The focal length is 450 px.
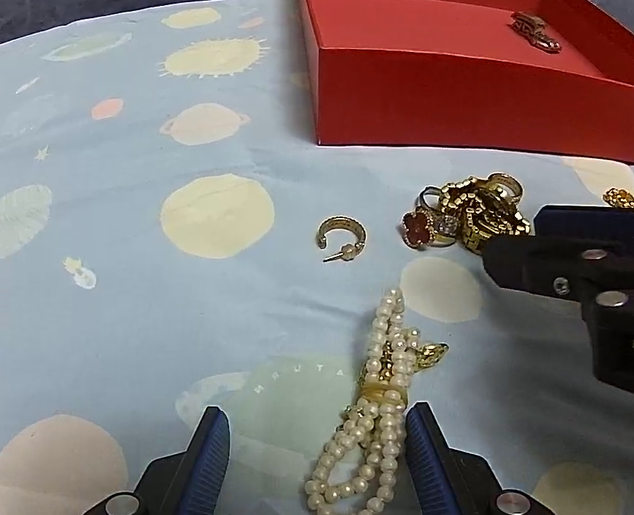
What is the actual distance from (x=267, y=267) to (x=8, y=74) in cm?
30.4

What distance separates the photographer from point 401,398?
0.399 ft

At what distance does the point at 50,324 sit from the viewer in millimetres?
141

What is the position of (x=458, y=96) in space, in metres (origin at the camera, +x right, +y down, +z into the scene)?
(0.062, -0.073, 0.186)

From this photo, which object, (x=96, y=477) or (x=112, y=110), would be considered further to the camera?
(x=112, y=110)

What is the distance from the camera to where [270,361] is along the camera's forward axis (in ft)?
0.442

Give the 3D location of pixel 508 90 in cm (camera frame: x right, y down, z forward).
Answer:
(8.5, -7.7, 18.2)

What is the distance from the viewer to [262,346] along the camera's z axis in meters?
0.138

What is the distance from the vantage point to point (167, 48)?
0.281m

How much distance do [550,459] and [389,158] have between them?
0.140 metres

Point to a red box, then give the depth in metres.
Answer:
[499,101], 0.187 metres

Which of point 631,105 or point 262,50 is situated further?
point 262,50

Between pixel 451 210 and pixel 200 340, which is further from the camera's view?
pixel 451 210

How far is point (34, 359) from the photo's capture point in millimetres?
132

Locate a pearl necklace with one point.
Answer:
(375, 430)

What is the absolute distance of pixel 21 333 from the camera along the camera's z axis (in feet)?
0.454

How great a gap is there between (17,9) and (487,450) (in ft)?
3.333

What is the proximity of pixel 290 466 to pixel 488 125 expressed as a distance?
6.73 inches

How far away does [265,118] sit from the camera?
0.717ft
